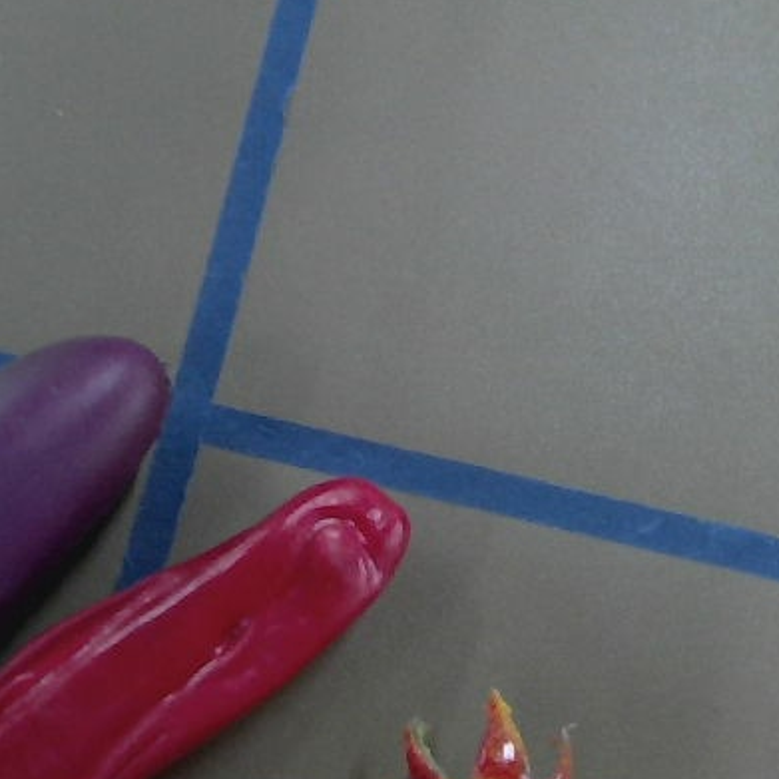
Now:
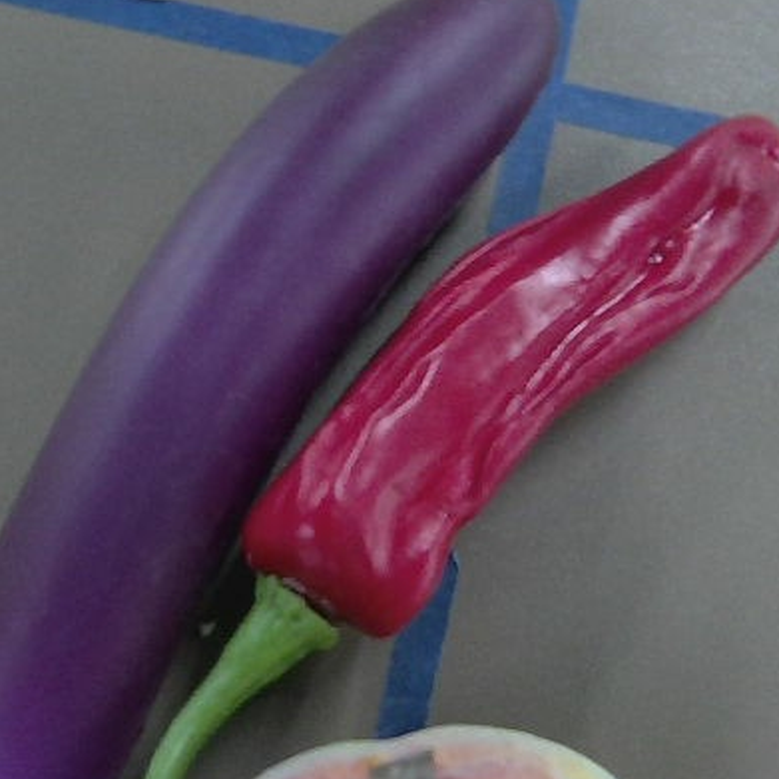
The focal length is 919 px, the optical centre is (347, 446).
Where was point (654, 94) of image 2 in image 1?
[299, 416]
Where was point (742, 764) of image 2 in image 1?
out of view
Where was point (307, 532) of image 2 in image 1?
out of view
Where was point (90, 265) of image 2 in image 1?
out of view
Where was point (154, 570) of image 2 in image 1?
out of view
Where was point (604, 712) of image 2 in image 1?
out of view
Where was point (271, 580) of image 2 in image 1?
out of view
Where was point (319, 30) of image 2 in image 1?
out of view
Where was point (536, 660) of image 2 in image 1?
out of view
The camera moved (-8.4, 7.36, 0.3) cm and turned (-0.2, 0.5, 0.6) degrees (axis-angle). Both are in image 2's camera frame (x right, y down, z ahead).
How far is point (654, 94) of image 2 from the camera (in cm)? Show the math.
In image 1: (299, 416)
Lens distortion: small
Without the rotation = (299, 416) rotated by (0.2, -0.5, -0.6) degrees = (291, 413)
Parallax in x = 291 − 654 = -363 px
Pixels from centre = 291 − 347 = -56 px
Depth = (focal length × move right − pixels from centre × move ahead) / parallax = (919 × (-8.4) − (-56) × 0.3) / (-363) = (-7719.6 − (-16.8)) / (-363) = -7702.8 / (-363) = 21.2 cm
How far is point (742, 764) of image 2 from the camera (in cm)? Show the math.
In image 1: out of view, so can't triangulate
Estimated depth ≈ 18.5 cm
